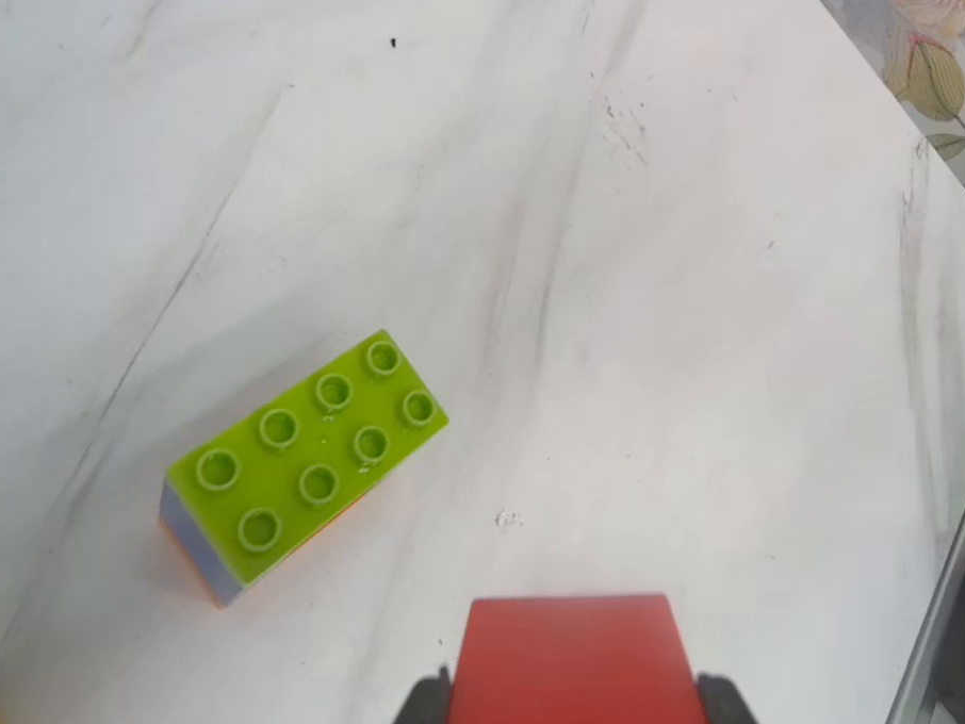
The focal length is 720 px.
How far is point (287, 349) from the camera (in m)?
0.246
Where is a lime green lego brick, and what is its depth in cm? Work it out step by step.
Location: (283, 472)
Opposite edges: (272, 401), (346, 507)
Apparent size = √((346 − 272)² + (507 − 401)²) = 129 px
True size ≈ 3.1 cm
Distance = focal length × true size ÷ apparent size = 720 × 3.1 ÷ 129 = 17.3 cm
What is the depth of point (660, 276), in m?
0.348
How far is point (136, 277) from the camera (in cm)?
23.1
